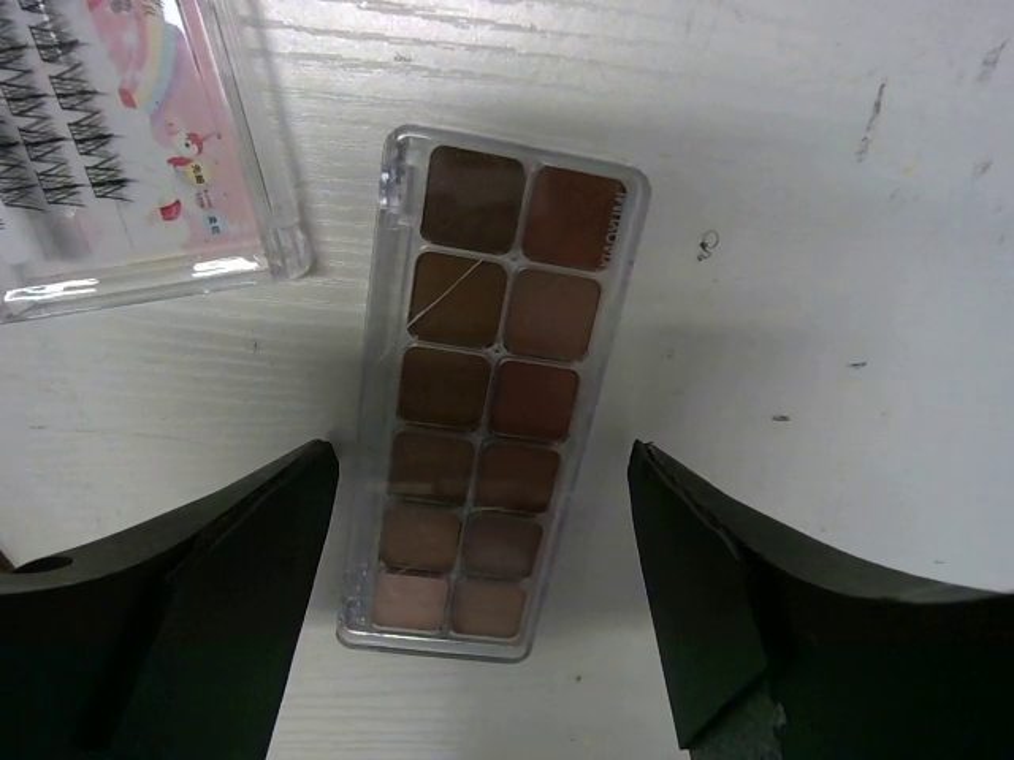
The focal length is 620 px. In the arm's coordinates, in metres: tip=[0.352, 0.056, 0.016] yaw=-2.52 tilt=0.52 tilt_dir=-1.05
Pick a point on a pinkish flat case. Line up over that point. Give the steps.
Pinkish flat case: pixel (175, 151)
Where the gripper would land: (481, 452)
Error right in the picture ≈ -0.060 m
Error up in the picture ≈ 0.069 m
Picture right, in the arm's axes = (cos(yaw), sin(yaw)) = (cos(-2.52), sin(-2.52)) = (-0.813, -0.582)
Picture up, in the arm's axes = (-sin(yaw), cos(yaw)) = (0.582, -0.813)
Move = error right · picture right + error up · picture up = -0.060 · (-0.813, -0.582) + 0.069 · (0.582, -0.813) = (0.089, -0.021) m
Target = tip + move = (0.352, 0.056) + (0.089, -0.021) = (0.441, 0.035) m
Distance to move = √(0.089² + (-0.021)²) = 0.091 m
Already lined up (within 0.02 m)? 0.091 ≥ 0.02, so no
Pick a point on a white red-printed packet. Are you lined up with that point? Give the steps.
White red-printed packet: pixel (143, 159)
Where the gripper would land: (481, 452)
Error right in the picture ≈ -0.066 m
Error up in the picture ≈ 0.067 m
Picture right, in the arm's axes = (cos(yaw), sin(yaw)) = (cos(-2.52), sin(-2.52)) = (-0.813, -0.582)
Picture up, in the arm's axes = (-sin(yaw), cos(yaw)) = (0.582, -0.813)
Move = error right · picture right + error up · picture up = -0.066 · (-0.813, -0.582) + 0.067 · (0.582, -0.813) = (0.093, -0.016) m
Target = tip + move = (0.352, 0.056) + (0.093, -0.016) = (0.445, 0.040) m
Distance to move = √(0.093² + (-0.016)²) = 0.094 m
Lined up (within 0.02 m)? 0.094 ≥ 0.02, so no
